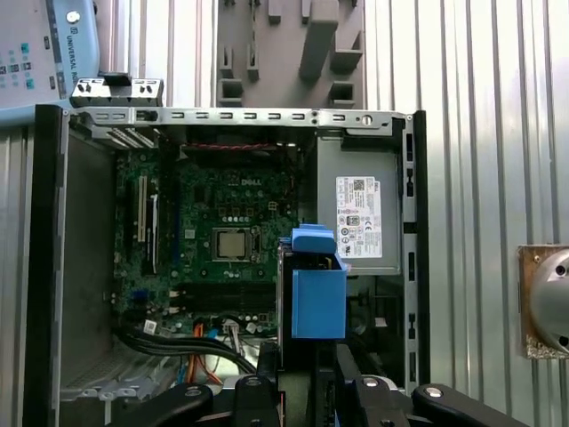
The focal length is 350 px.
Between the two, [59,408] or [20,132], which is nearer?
[59,408]

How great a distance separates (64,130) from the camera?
318 mm

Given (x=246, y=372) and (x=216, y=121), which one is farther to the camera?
(x=246, y=372)

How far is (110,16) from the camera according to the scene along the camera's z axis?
1.627 ft

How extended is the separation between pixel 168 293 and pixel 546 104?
604 mm

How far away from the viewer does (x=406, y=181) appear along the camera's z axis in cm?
32.9

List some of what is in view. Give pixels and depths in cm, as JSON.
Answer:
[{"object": "disk", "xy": [317, 294], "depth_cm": 12.7}]

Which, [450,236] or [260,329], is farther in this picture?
[450,236]

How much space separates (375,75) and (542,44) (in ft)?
0.85

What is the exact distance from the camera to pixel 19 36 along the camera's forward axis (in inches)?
18.24

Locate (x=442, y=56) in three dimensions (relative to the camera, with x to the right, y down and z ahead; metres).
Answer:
(0.232, -0.237, 0.513)

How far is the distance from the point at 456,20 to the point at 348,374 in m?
0.58

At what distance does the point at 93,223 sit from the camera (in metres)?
0.41

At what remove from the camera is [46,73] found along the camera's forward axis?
1.505 feet

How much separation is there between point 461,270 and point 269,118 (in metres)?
0.36

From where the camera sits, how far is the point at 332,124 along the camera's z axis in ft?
1.06

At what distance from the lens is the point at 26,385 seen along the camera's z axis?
0.30m

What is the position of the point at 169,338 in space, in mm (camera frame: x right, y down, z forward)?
(-130, 136, 394)
